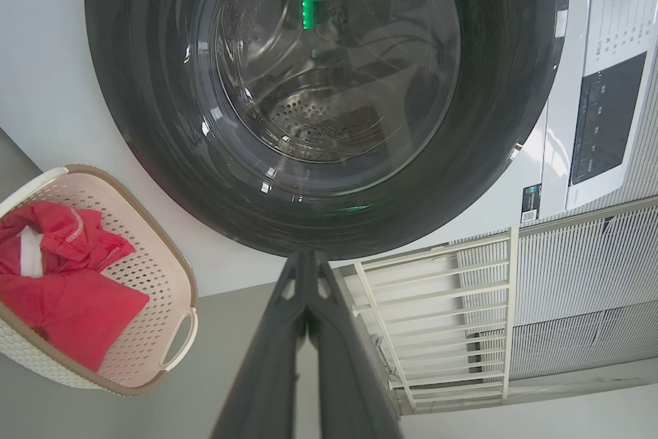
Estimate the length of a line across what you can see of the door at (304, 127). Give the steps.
Real span: about 48.0 cm
Edges: (117, 127), (532, 127)
Span in the image = 532 - 117 = 415 px
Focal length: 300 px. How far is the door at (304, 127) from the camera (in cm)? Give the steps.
Distance = focal length * real span / span in the image = 300 * 48.0 / 415 = 34.7 cm
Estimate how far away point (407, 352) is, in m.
2.056
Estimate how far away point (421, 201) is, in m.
0.413
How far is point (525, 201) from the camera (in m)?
0.397
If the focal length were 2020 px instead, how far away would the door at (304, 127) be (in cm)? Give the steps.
Distance = focal length * real span / span in the image = 2020 * 48.0 / 415 = 233.6 cm
